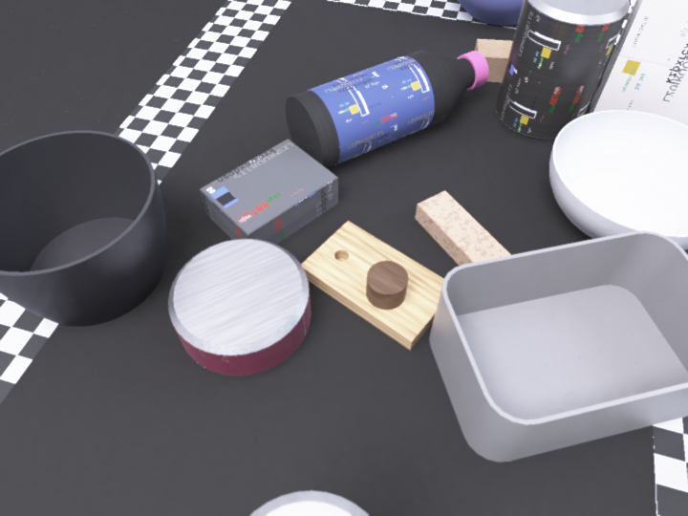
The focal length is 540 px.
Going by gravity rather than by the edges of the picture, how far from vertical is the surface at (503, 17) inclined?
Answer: roughly 38 deg
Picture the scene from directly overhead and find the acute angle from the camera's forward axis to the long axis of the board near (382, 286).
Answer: roughly 51 deg
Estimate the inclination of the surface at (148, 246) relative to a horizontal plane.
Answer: roughly 84 deg
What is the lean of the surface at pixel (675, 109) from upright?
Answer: roughly 0 deg
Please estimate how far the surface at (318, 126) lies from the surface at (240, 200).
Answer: roughly 0.078 m
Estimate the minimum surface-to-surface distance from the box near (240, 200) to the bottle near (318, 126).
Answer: roughly 0.004 m
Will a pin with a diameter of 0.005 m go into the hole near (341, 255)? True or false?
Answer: true
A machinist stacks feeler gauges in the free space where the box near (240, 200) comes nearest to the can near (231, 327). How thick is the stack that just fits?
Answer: roughly 0.005 m
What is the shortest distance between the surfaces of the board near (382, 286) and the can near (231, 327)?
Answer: roughly 0.006 m
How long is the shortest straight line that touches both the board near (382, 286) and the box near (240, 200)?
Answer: roughly 0.025 m
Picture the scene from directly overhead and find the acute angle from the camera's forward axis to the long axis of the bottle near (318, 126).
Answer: roughly 59 deg
